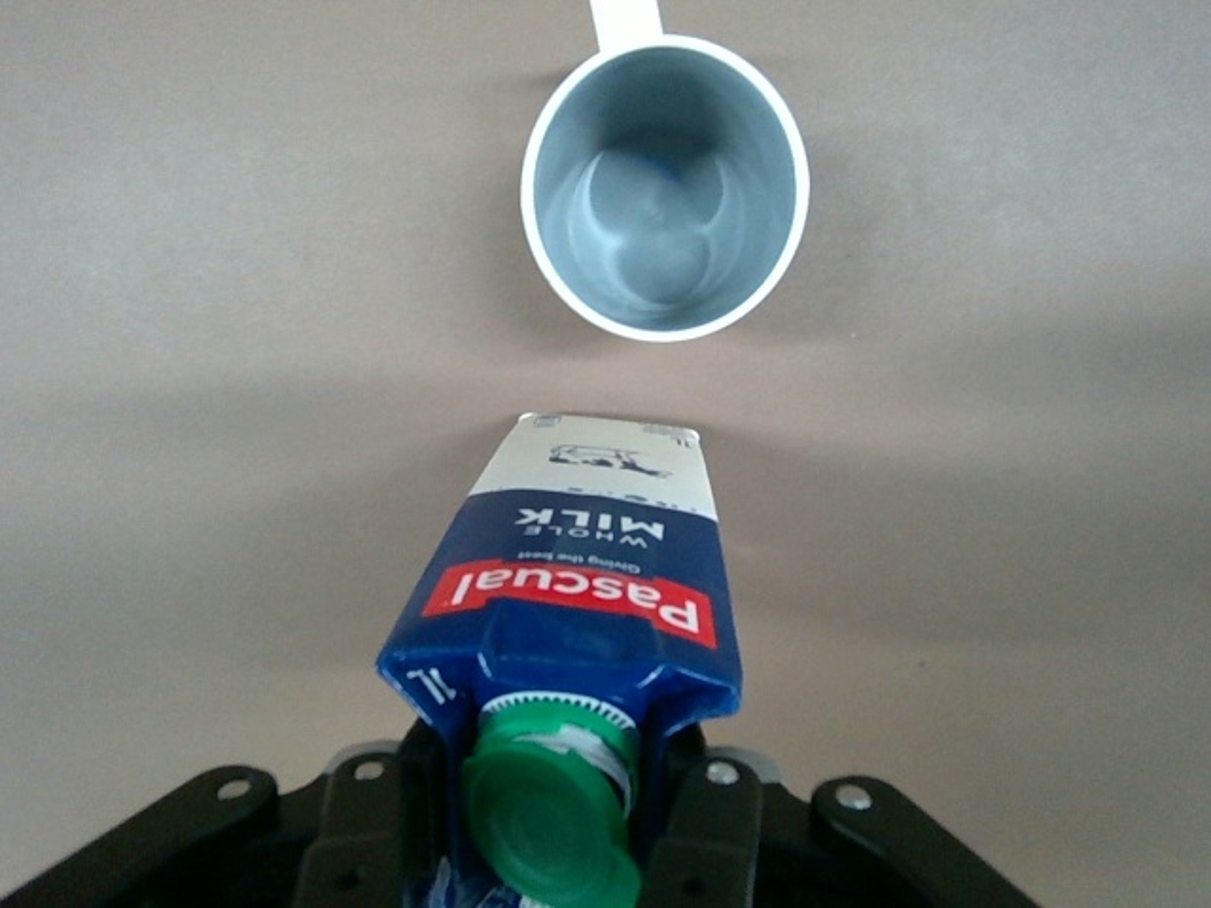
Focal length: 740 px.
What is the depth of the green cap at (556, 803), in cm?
12.6
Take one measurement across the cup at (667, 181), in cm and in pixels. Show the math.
Physical size ≈ 8.0 cm
Opposite edges: (538, 122), (798, 242)
Size in pixels = √((798 - 538)² + (242 - 122)²) = 286 px
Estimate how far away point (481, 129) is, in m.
0.293
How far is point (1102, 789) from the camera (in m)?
0.346
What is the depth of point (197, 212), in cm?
30.7
